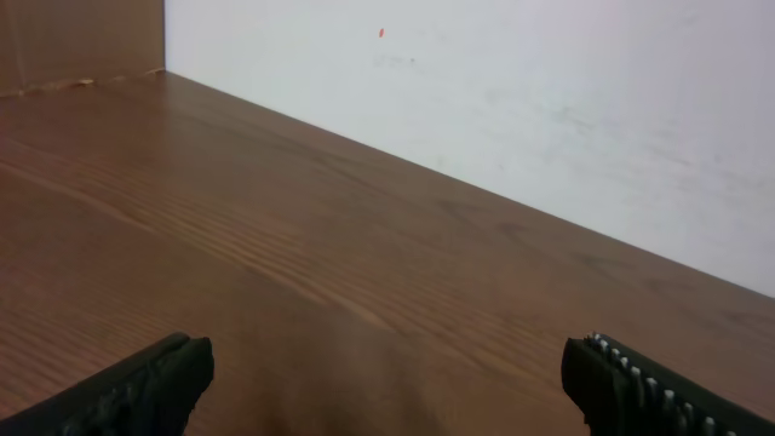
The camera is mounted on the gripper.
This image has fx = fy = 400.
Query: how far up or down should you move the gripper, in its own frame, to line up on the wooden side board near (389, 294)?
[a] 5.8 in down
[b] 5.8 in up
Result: a
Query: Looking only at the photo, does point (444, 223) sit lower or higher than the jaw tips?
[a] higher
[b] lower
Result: a
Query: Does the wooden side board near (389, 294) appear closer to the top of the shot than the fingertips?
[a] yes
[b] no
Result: a
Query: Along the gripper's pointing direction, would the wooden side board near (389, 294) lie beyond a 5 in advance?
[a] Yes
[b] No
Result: a
